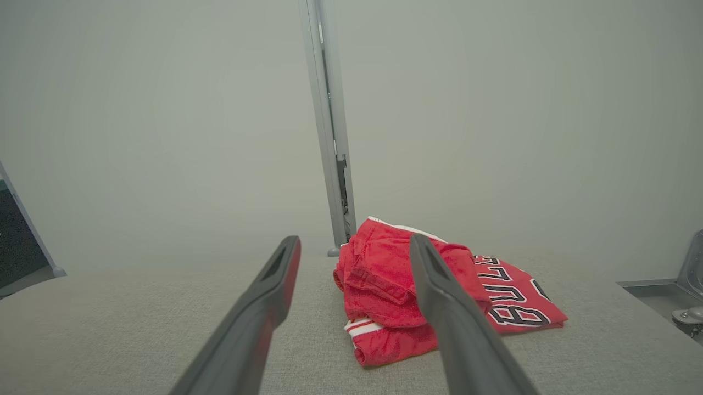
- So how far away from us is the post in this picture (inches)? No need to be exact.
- 27 inches
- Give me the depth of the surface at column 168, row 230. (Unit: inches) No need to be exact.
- 31 inches
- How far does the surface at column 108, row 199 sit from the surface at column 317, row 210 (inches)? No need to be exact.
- 24 inches
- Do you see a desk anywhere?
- Yep
